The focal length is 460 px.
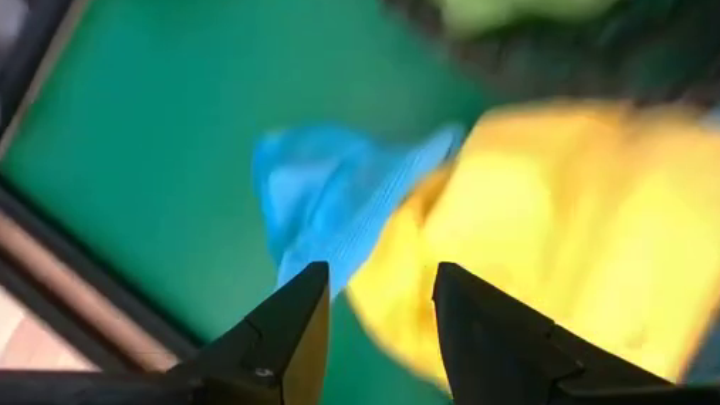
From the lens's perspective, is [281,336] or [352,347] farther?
[352,347]

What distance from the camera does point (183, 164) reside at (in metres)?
0.354

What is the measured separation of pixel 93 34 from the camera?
1.160 ft

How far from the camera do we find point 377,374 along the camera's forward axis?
0.352 m

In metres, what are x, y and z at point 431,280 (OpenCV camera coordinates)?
(0.047, 0.053, 0.314)

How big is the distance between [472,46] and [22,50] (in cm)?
34.8

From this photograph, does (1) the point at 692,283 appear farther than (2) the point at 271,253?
No

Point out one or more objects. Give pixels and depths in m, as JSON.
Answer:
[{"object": "yellow towel", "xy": [551, 257], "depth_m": 0.283}, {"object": "blue towel", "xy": [331, 201], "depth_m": 0.305}]

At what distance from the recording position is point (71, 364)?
37.0 cm

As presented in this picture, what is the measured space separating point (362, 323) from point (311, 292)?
0.276m

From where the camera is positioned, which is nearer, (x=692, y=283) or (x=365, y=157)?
(x=692, y=283)

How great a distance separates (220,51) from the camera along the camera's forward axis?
34.2cm

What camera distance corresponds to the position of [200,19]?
34.1cm

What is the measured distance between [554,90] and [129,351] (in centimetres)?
37.2

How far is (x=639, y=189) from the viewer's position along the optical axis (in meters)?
0.256

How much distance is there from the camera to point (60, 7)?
348 millimetres

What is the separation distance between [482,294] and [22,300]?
1.374ft

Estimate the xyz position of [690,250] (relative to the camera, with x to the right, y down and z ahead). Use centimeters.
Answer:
(16.4, 2.4, 23.9)
